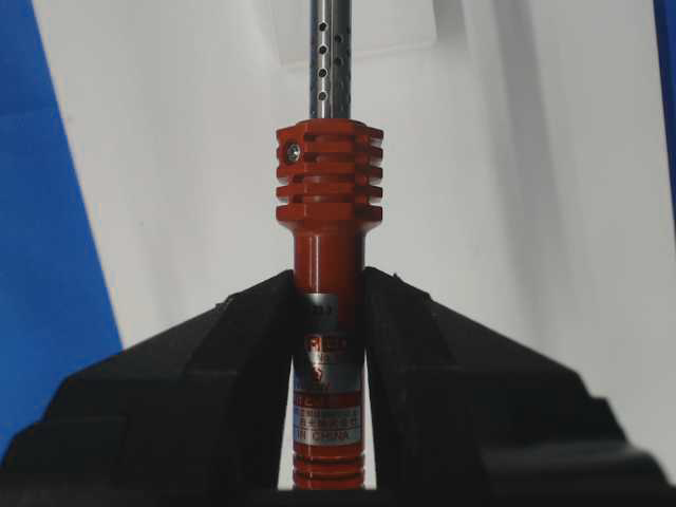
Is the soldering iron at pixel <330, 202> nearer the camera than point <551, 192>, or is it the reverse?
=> The soldering iron at pixel <330, 202>.
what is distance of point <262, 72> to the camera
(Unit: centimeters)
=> Approx. 25.2 cm.
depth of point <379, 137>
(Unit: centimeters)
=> Approx. 15.6 cm.
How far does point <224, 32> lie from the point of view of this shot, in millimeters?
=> Approx. 249 mm.
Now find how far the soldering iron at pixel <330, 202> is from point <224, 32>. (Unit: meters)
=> Approx. 0.128 m.
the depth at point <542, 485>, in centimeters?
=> Approx. 6.7 cm.
